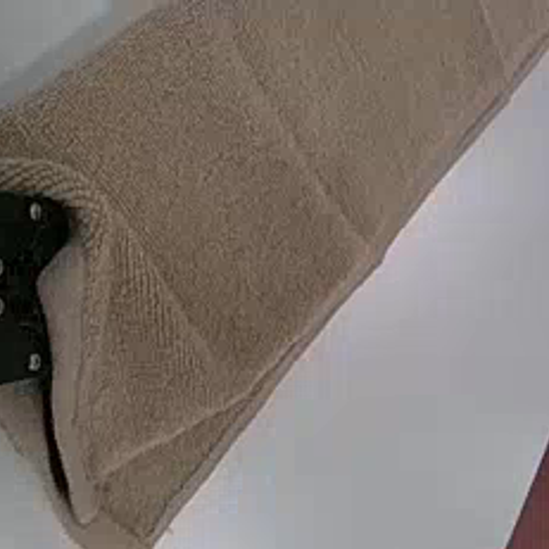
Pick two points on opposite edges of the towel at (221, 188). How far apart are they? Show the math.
True size ≈ 17.2 cm
Opposite edges: (68, 69), (351, 289)
Size in pixels = √((351 − 68)² + (289 − 69)²) = 358 px
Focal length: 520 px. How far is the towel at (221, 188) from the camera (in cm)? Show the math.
Distance = focal length × true size ÷ size in pixels = 520 × 17.2 ÷ 358 = 25.0 cm
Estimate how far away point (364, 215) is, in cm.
28.8
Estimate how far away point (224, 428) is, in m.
0.24
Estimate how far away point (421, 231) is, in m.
0.33
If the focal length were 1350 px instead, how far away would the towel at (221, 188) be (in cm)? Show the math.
Distance = focal length × true size ÷ size in pixels = 1350 × 17.2 ÷ 358 = 64.9 cm
